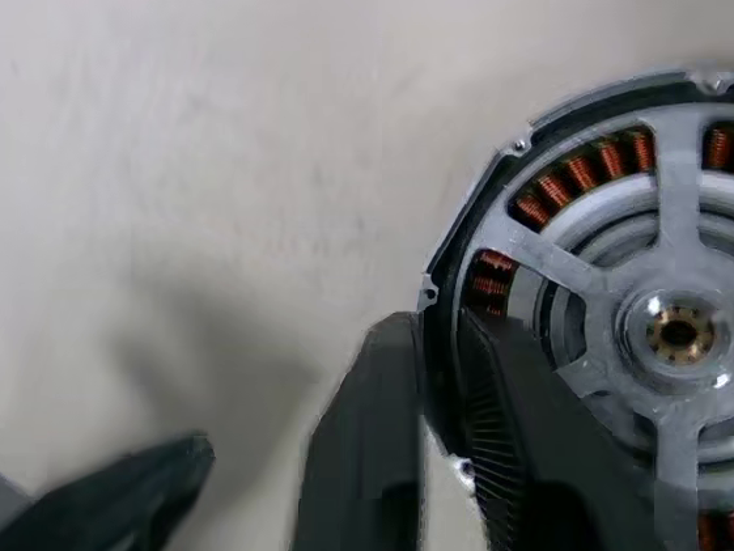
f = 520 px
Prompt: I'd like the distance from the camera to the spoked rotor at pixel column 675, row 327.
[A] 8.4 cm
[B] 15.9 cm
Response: A

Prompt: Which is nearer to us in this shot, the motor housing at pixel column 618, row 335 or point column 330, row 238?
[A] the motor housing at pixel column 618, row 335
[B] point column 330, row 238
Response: A

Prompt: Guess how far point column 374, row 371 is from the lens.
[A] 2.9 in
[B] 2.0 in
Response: A

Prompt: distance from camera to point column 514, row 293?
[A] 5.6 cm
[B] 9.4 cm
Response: B

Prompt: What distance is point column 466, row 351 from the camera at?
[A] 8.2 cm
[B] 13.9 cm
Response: A

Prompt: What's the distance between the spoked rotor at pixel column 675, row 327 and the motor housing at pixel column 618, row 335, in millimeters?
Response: 9 mm

